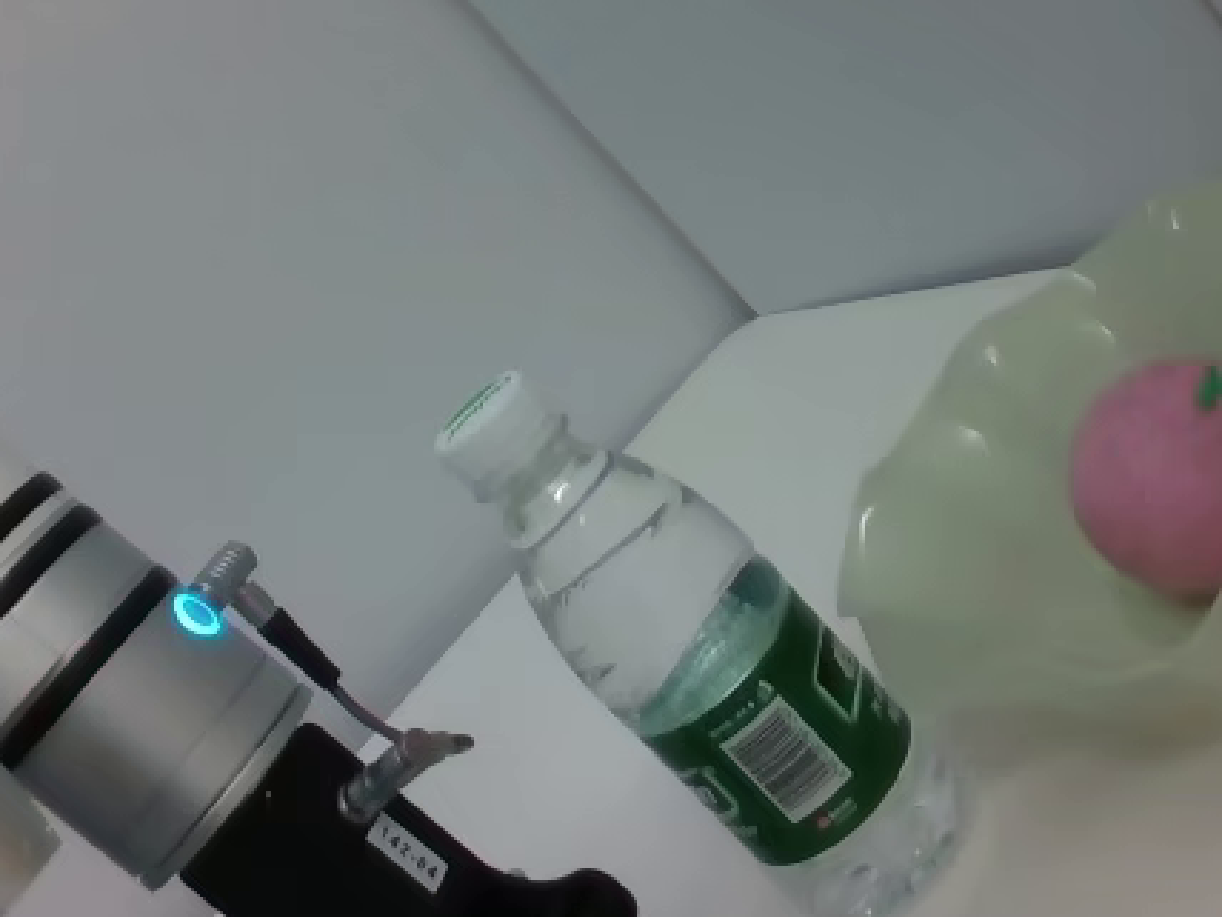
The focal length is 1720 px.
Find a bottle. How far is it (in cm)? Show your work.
Location: (729, 695)
Opposite edges: (467, 400), (921, 883)
Size in pixels = sqrt((921 - 467)**2 + (883 - 400)**2) = 663 px
Actual size ~ 18.0 cm
Distance = focal length * actual size / size in pixels = 1720 * 18.0 / 663 = 46.7 cm
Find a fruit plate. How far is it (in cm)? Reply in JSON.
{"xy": [1000, 581], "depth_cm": 52.5}
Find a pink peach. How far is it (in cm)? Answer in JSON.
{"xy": [1200, 469], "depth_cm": 44.8}
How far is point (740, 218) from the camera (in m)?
0.89
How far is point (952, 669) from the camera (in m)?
0.47
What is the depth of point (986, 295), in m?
0.76
